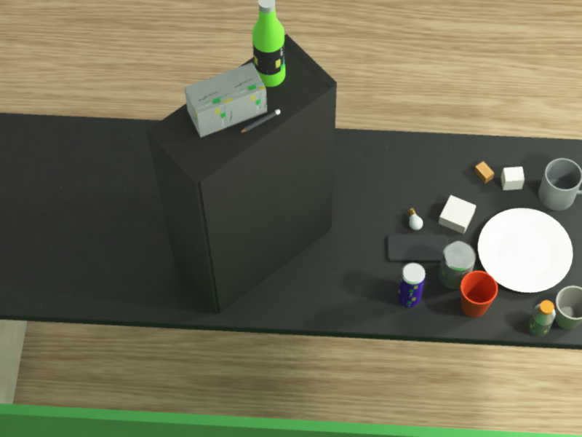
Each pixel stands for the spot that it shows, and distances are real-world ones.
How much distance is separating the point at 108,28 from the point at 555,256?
79.69 inches

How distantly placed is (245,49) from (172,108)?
0.337 m

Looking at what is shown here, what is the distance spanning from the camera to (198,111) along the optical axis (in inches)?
92.07

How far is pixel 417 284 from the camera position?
2.791 meters

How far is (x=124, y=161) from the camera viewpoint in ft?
10.155

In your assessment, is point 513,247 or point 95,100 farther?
point 95,100

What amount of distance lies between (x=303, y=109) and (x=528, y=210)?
0.799 metres

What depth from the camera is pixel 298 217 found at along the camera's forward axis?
2.811m

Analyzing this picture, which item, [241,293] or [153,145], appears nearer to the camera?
[153,145]

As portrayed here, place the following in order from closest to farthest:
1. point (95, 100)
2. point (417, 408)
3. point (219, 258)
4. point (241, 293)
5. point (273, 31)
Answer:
point (273, 31), point (219, 258), point (241, 293), point (417, 408), point (95, 100)

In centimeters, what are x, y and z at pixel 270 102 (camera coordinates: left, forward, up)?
(4.0, 244.3, 22.6)

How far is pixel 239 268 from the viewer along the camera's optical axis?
109.82 inches

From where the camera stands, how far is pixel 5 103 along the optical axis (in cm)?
421.3

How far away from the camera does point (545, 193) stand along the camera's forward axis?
9.786 feet

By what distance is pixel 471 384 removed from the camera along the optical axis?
373.0cm

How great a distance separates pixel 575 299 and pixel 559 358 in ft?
3.094

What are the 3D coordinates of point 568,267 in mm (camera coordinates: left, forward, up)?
(-645, 2920, -114)
